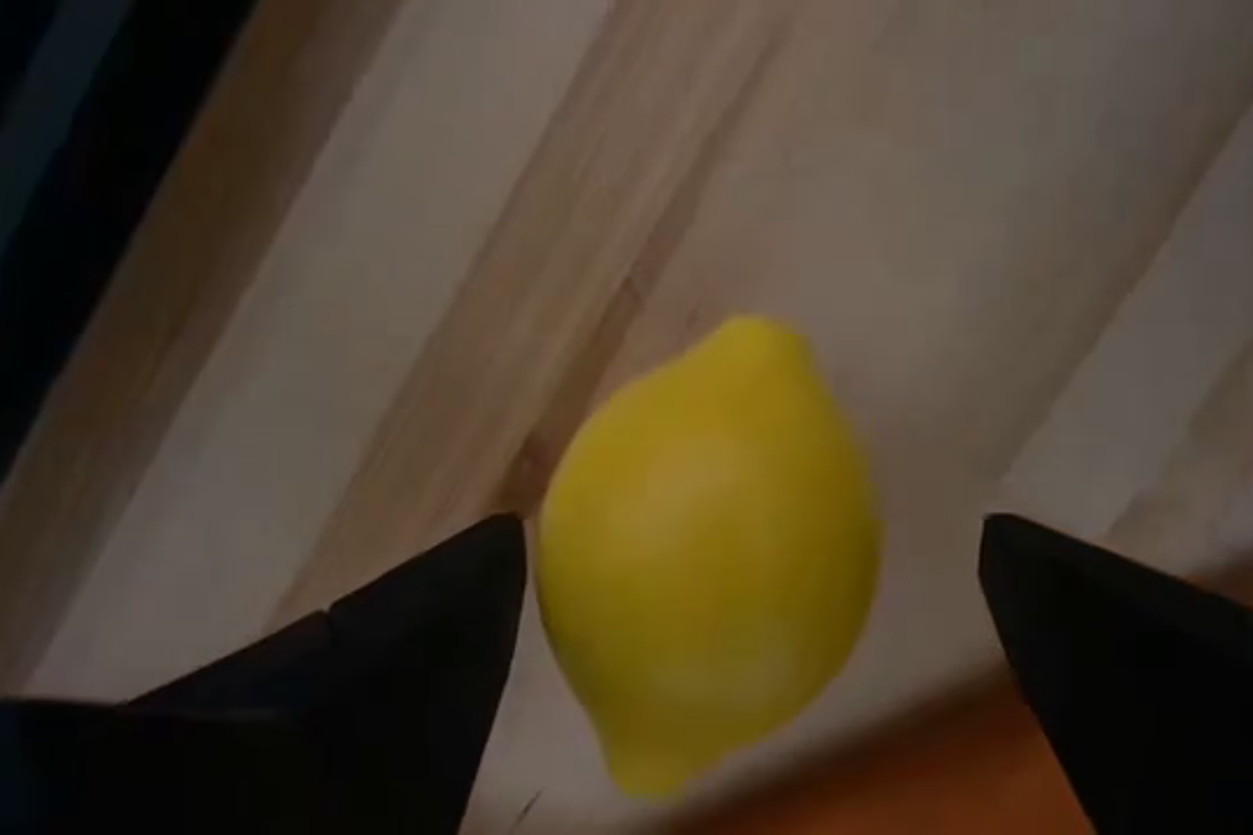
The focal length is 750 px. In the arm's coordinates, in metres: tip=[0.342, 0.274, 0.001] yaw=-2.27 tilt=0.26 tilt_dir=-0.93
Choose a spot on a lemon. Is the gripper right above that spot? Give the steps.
Lemon: at (708, 546)
Going straight down, the gripper lands at: (759, 554)
Gap right in the picture ≈ -0.008 m
Gap up in the picture ≈ 0.005 m
Picture right, in the arm's axes = (cos(yaw), sin(yaw)) = (cos(-2.27), sin(-2.27)) = (-0.644, -0.765)
Picture up, in the arm's axes = (-sin(yaw), cos(yaw)) = (0.765, -0.644)
Move = gap right × picture right + gap up × picture up = -0.008 × (-0.644, -0.765) + 0.005 × (0.765, -0.644) = (0.009, 0.003) m
Target = tip + move = (0.342, 0.274) + (0.009, 0.003) = (0.351, 0.277) m
Distance to move = √(0.009² + 0.003²) = 0.009 m
Lined up (within 0.02 m)? 0.009 < 0.02, so yes
